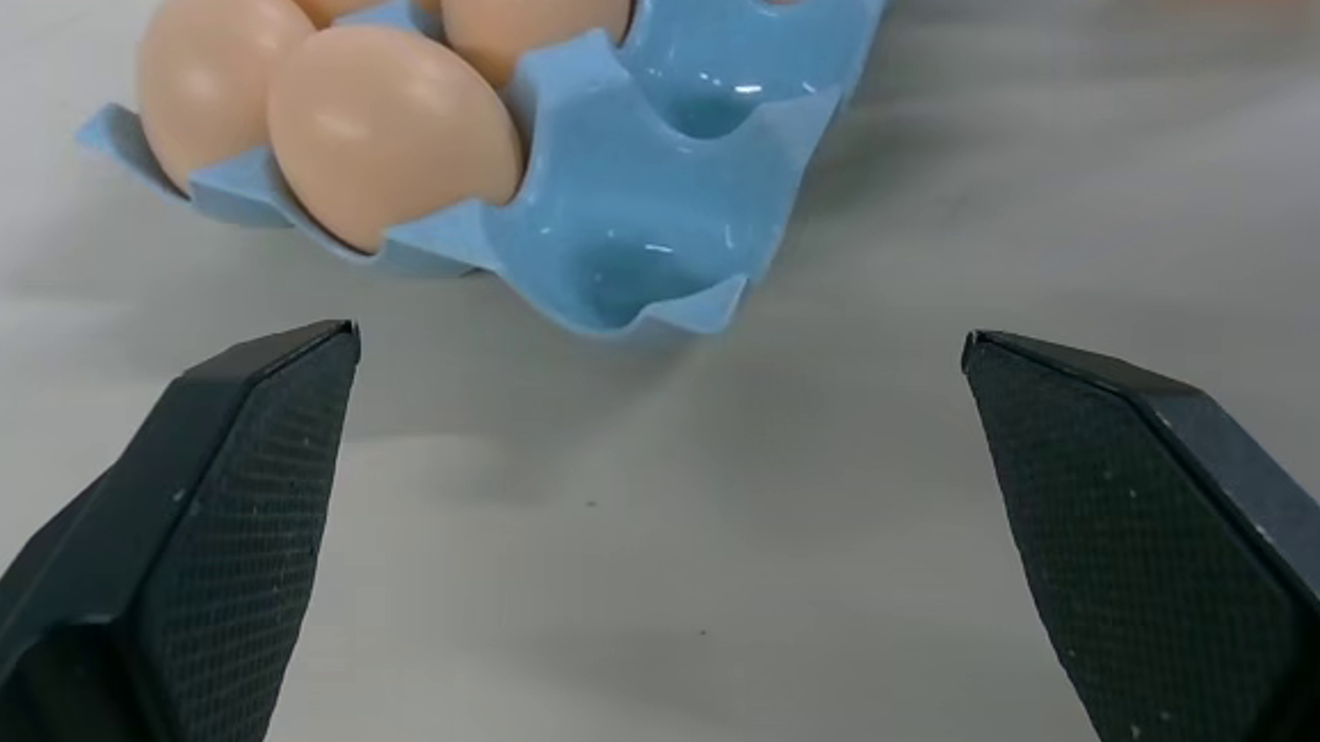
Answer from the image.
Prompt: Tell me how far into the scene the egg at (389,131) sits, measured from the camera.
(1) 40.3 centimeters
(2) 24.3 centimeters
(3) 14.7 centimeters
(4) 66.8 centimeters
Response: 3

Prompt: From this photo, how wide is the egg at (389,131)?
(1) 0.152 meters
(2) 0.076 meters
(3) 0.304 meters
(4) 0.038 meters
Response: 4

